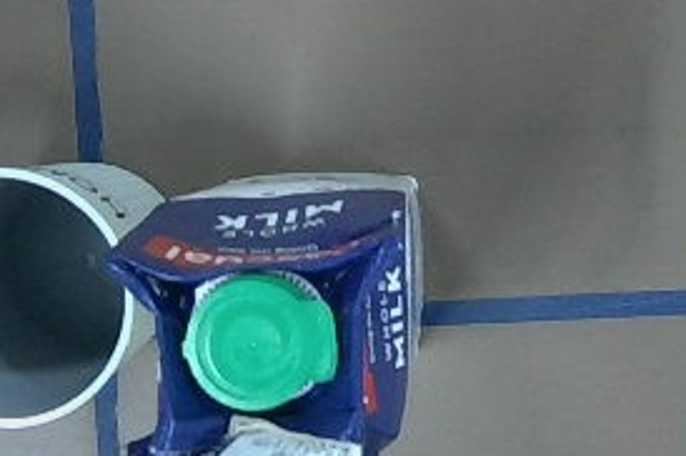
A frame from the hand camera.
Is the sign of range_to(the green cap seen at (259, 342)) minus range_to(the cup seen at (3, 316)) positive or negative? negative
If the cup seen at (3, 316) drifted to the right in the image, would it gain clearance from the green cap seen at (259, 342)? no
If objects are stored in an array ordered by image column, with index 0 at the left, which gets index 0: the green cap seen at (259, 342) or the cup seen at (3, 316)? the cup
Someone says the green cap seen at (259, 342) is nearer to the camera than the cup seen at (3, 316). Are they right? yes
